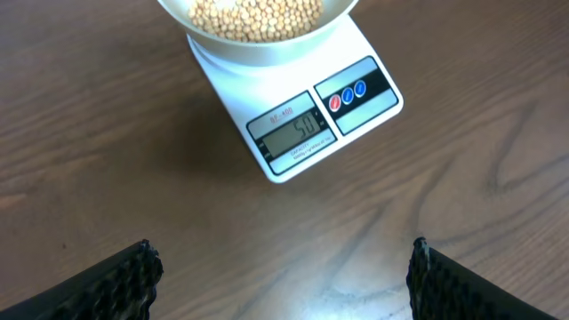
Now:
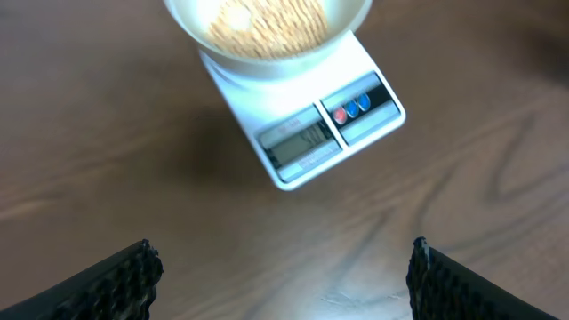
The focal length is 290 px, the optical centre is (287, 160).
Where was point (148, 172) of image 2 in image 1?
[131, 164]
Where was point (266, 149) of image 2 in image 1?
[256, 139]
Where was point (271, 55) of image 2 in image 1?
[260, 36]
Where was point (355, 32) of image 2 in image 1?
[351, 13]
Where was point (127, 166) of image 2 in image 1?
[109, 158]
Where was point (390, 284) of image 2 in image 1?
[386, 279]
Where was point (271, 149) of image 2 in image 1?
[262, 139]
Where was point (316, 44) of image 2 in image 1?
[309, 24]
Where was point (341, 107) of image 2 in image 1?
[336, 93]
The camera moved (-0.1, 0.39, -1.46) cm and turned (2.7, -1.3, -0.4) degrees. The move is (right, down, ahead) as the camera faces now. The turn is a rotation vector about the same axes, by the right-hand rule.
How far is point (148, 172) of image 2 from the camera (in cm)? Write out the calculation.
Match in image 1: (131, 164)
Lens distortion: small
Corrected for the turn = (131, 164) rotated by (-2.7, 1.3, 0.4) degrees = (139, 177)
Shift in x = 139 - 148 = -9 px, too small to triangulate
Depth: about 29.0 cm
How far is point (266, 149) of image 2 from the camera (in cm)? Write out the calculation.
Match in image 1: (256, 139)
Lens distortion: small
Corrected for the turn = (256, 139) rotated by (-2.7, 1.3, 0.4) degrees = (263, 153)
Shift in y = 153 - 149 = 4 px, too small to triangulate
Depth: about 27.9 cm
